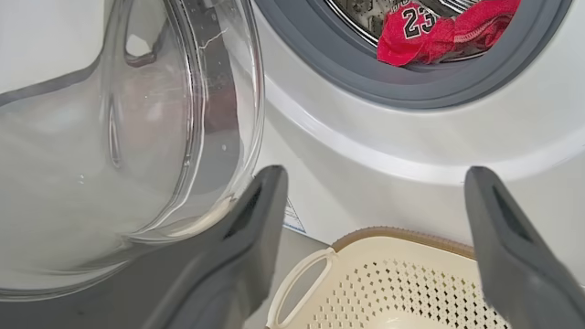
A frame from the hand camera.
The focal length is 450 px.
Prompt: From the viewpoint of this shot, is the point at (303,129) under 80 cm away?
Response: yes

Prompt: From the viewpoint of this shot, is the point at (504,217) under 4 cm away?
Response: no

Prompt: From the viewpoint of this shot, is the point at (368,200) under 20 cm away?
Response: no

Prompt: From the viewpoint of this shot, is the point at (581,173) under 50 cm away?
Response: yes

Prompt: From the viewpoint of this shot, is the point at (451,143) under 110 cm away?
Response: yes

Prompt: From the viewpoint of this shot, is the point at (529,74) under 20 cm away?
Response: no

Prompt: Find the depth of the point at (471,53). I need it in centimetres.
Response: 44.9 cm

